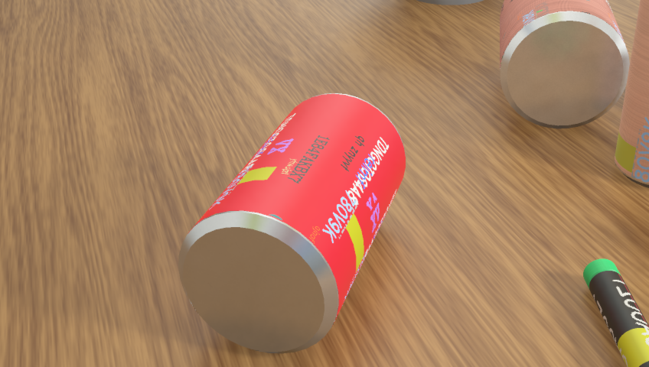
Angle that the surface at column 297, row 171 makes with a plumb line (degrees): 80 degrees
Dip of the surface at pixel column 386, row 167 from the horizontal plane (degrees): 69 degrees
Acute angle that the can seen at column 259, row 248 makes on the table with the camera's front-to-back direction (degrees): 19 degrees
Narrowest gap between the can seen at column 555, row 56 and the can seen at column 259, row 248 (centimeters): 12 centimeters
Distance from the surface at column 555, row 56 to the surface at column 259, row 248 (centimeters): 26 centimeters
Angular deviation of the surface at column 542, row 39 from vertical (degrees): 0 degrees
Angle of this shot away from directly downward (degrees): 61 degrees
